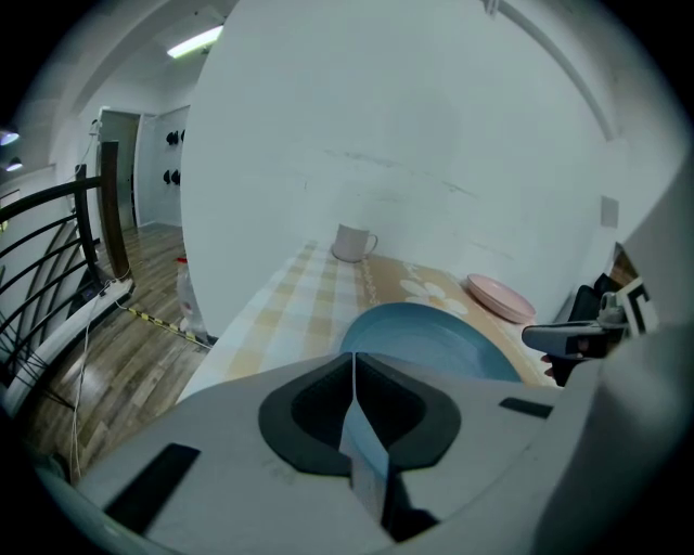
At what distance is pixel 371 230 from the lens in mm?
506

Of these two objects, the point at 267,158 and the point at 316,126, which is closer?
the point at 316,126

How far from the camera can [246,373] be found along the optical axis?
0.133m

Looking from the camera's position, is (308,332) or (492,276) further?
(492,276)

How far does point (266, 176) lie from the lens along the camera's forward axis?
429mm

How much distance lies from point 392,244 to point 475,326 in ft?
1.120

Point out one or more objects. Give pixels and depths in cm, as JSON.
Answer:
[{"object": "white mug", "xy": [350, 244], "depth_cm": 40.8}, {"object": "blue plate", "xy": [434, 345], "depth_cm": 22.2}]

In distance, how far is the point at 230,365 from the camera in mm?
133

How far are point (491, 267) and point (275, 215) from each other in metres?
0.842

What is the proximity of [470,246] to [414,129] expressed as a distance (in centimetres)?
43.6

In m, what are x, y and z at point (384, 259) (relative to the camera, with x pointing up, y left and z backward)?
(0.051, -0.108, -0.517)

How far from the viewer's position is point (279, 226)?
498 millimetres

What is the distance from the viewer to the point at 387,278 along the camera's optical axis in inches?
15.85

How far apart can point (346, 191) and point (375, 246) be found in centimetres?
19.7

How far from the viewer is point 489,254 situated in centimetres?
52.9

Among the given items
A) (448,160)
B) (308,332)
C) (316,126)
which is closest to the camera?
(308,332)

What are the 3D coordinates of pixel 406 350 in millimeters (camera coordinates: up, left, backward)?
(-105, -77, -210)

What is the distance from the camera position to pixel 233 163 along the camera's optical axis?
0.402 m
